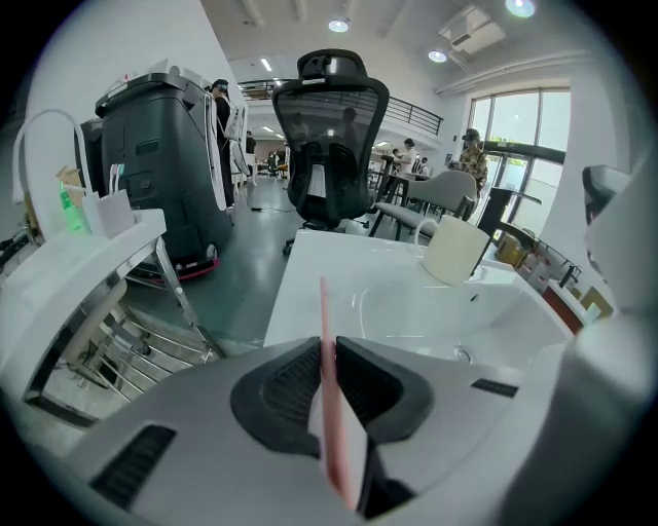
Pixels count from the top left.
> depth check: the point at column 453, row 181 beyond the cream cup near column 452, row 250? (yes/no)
Yes.
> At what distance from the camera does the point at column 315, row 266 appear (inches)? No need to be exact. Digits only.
9
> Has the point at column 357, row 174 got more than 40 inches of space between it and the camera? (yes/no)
No.
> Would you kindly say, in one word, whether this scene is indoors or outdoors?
Indoors
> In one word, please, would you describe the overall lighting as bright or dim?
Bright
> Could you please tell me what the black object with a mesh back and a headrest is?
An office chair
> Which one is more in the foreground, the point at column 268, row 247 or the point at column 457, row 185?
point at column 457, row 185
